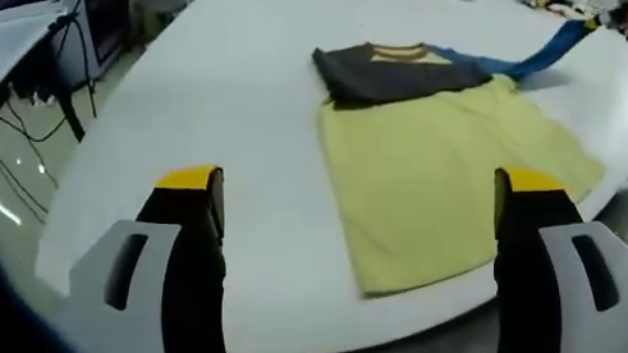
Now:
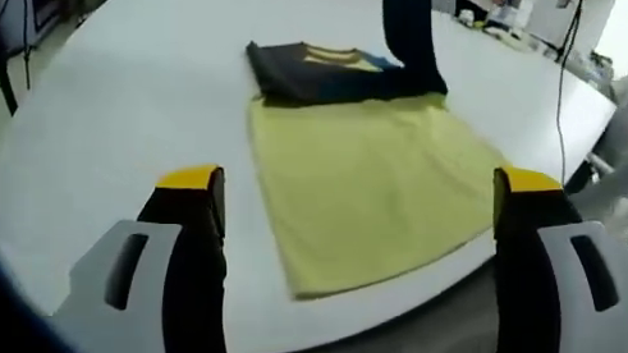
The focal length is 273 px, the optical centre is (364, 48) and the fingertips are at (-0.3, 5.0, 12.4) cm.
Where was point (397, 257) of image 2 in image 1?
[470, 250]
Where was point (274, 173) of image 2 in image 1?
[345, 175]
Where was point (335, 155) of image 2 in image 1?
[407, 151]
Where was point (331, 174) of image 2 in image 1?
[404, 171]
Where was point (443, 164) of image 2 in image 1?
[515, 151]
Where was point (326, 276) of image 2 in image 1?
[396, 273]
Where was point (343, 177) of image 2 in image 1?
[415, 172]
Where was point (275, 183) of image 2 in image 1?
[346, 185]
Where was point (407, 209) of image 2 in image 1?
[479, 200]
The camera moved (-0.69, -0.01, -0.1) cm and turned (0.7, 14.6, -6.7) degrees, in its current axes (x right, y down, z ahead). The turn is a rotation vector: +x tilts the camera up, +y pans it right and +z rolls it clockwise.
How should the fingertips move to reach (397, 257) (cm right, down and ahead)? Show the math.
In image 1: (470, 250)
Lens distortion: too large to triangulate
Depth by eye: about 18.6 cm
Right of the camera: about 2.8 cm
Down from the camera: about 18.4 cm
From the fingertips = (right, down, depth) - fingertips = (2.8, 18.4, 18.6) - (-0.3, 5.0, 12.4) = (3.1, 13.4, 6.2) cm
Between the fingers? no
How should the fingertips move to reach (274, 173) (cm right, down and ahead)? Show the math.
In image 1: (345, 175)
Lens distortion: too large to triangulate
Depth by eye: about 23.6 cm
Right of the camera: about -8.8 cm
Down from the camera: about 12.2 cm
From the fingertips = (right, down, depth) - fingertips = (-8.8, 12.2, 23.6) - (-0.3, 5.0, 12.4) = (-8.5, 7.2, 11.2) cm
Between the fingers? no
